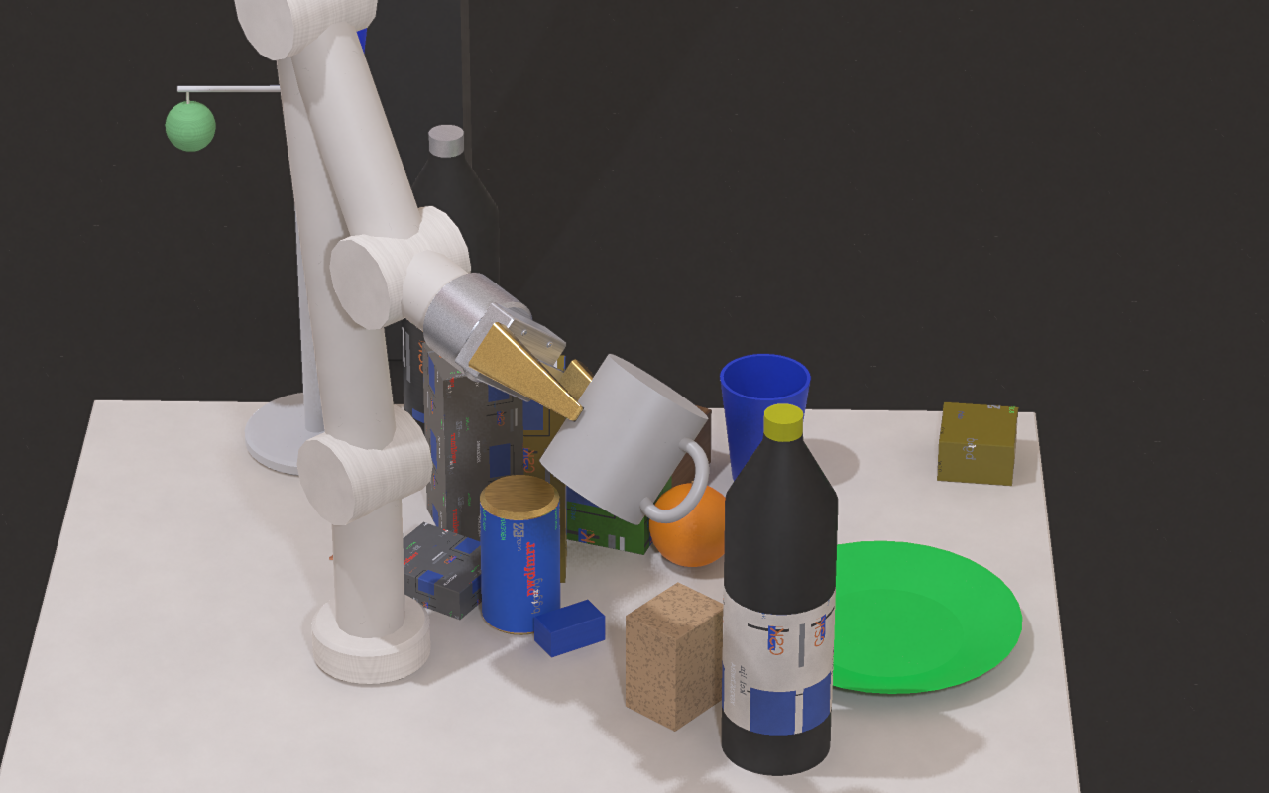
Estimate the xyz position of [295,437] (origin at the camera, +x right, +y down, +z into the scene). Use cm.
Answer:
(-30.3, 3.7, 369.8)

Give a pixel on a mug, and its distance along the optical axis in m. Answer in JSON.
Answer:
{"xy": [629, 444], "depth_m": 3.007}

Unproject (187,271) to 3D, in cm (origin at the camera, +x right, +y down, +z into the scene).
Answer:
(-57.7, -16.2, 533.9)

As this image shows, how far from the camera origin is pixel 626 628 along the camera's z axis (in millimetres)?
3330

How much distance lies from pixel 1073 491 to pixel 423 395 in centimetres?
150.8

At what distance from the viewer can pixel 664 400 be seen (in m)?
3.004

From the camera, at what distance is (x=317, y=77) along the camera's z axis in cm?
315.0

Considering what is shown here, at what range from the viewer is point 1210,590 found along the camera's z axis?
4.713 meters

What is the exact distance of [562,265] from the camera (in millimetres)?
5354

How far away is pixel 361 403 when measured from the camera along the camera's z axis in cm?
328.3

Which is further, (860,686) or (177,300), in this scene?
(177,300)

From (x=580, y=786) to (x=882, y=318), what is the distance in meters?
2.034

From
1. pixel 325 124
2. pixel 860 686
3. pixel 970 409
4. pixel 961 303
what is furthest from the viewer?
pixel 961 303

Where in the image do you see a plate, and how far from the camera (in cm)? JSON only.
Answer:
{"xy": [917, 618], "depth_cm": 347.4}

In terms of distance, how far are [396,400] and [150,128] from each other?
0.810 m

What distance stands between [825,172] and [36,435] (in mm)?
1189

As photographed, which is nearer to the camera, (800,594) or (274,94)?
(800,594)

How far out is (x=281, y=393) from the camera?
5.080 m

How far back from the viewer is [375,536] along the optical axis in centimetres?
334.1
